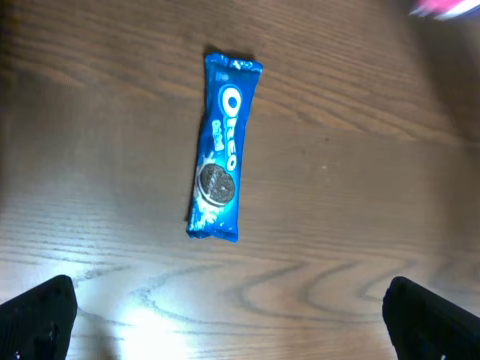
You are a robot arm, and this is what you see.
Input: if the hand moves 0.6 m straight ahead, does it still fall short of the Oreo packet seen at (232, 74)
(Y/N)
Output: N
